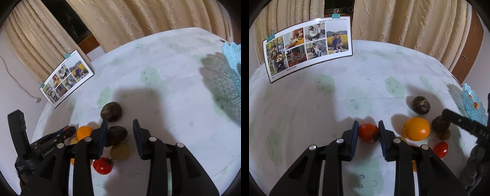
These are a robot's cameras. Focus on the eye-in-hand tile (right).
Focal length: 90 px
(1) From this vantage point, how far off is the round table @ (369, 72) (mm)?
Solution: 228 millimeters
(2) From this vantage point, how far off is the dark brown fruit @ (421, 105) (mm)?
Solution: 154 millimeters
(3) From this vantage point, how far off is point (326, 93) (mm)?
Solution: 167 millimeters
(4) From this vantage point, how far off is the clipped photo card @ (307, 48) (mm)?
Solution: 193 millimeters
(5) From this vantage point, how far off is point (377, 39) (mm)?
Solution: 504 millimeters
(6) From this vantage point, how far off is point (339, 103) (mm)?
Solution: 156 millimeters
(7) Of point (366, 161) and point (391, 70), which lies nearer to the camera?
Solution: point (366, 161)
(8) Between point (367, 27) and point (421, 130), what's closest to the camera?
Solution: point (421, 130)
